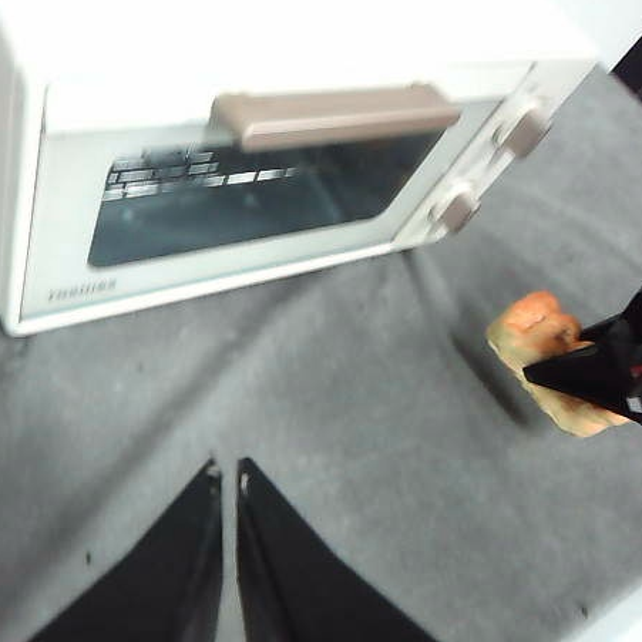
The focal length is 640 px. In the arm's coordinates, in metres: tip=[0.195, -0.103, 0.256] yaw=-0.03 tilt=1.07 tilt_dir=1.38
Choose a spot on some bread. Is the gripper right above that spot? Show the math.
Bread: at (533, 339)
Spot straight below the gripper: below the image
Offset right in the image ≈ 0.277 m
Offset up in the image ≈ 0.224 m
Image right, in the arm's axes = (cos(yaw), sin(yaw)) = (cos(-0.03), sin(-0.03)) = (1.000, -0.030)
Image up, in the arm's axes = (-sin(yaw), cos(yaw)) = (0.030, 1.000)
Move = offset right × image right + offset up × image up = 0.277 × (1.000, -0.030) + 0.224 × (0.030, 1.000) = (0.284, 0.216) m
New position = tip + move = (0.195, -0.103) + (0.284, 0.216) = (0.479, 0.113) m
Length of the move = √(0.284² + 0.216²) = 0.357 m
Lined up (within 0.02 m)? 0.357 ≥ 0.02, so no
